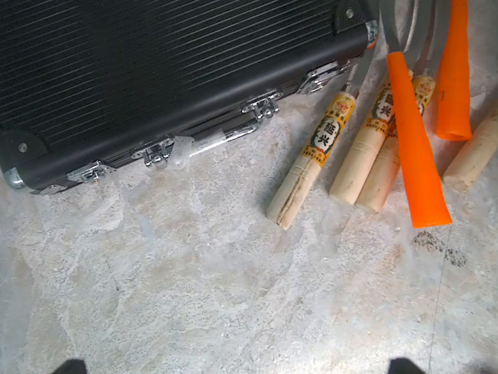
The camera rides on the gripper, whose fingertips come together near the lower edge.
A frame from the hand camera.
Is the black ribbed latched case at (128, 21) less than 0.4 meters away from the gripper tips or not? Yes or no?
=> yes
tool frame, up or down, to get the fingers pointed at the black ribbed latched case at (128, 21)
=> up
